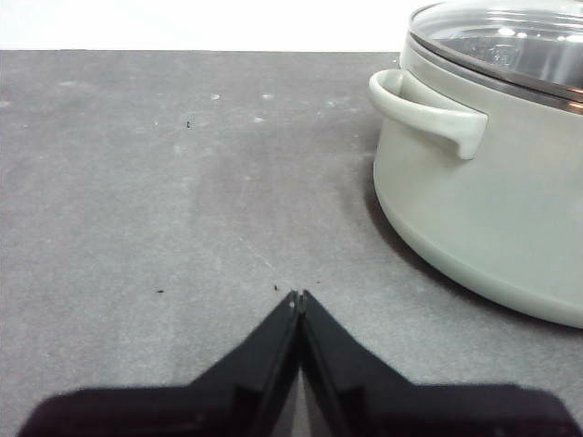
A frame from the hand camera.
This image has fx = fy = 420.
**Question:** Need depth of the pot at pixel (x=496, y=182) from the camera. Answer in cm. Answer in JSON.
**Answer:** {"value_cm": 20.9}

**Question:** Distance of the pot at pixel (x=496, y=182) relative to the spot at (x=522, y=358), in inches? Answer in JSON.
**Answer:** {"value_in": 4.0}

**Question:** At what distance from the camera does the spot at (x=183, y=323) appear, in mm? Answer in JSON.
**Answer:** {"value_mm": 245}

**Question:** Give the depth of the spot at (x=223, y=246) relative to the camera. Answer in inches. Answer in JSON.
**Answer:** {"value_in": 11.8}

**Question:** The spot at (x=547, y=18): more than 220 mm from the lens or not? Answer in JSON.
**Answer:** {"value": true}

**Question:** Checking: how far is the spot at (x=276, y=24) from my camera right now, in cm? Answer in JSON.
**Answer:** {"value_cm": 67.1}

